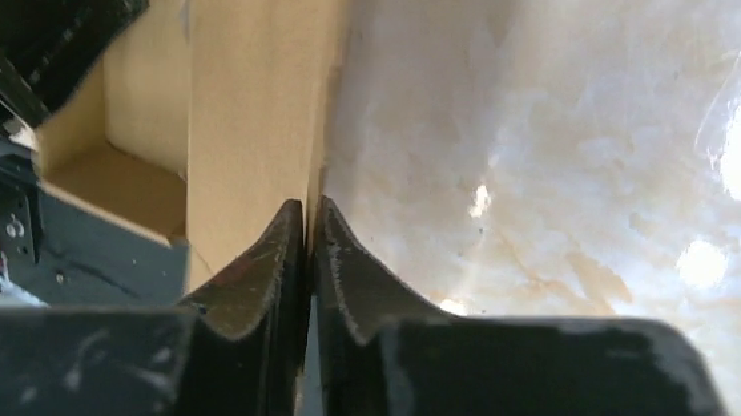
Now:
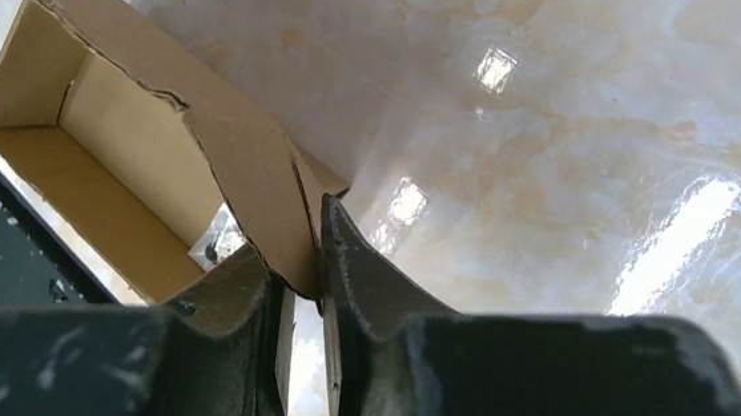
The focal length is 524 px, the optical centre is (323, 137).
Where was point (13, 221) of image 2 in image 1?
hidden
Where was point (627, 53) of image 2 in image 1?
out of view
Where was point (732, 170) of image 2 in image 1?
out of view
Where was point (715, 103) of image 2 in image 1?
out of view
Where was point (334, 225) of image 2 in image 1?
on the gripper
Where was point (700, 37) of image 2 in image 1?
out of view
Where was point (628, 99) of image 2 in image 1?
out of view
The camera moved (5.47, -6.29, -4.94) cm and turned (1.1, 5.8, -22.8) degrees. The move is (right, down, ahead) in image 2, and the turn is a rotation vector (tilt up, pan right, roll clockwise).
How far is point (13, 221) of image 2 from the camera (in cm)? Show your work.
Match in image 1: hidden, so can't triangulate
Estimated depth ≈ 38.2 cm
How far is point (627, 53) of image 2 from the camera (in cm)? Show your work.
Match in image 1: out of view, so can't triangulate
Estimated depth ≈ 20.1 cm
